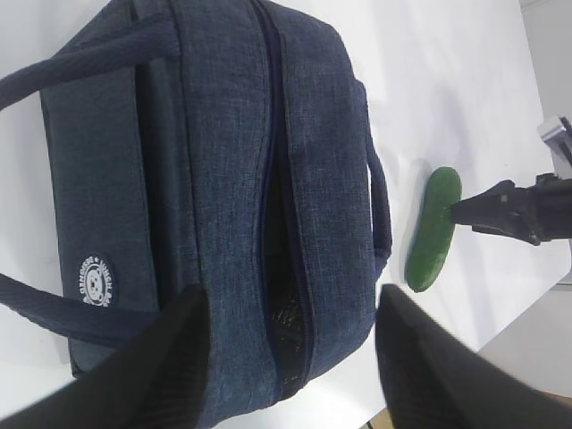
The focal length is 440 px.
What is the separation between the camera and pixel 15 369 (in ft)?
0.98

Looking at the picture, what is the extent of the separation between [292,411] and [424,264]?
0.23 meters

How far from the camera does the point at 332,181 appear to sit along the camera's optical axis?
237mm

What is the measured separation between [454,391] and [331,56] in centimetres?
19.9

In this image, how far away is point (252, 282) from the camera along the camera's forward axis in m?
0.21

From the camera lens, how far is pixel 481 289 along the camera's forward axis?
0.63 m

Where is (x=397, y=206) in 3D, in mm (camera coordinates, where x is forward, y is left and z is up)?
(541, -137, -7)

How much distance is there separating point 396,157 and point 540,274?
388mm

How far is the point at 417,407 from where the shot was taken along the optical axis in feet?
0.29

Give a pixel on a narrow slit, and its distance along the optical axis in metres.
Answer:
(283,267), 0.231 metres

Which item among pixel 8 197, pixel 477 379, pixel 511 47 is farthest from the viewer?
pixel 511 47

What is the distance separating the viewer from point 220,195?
18.7 centimetres

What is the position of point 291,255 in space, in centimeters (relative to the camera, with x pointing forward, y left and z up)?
(22.8, -0.3, -2.9)

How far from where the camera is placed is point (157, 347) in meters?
0.09

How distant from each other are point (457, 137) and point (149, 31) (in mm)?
541

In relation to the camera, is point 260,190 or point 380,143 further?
point 380,143

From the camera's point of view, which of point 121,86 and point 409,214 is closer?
point 121,86

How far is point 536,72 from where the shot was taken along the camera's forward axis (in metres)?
0.81
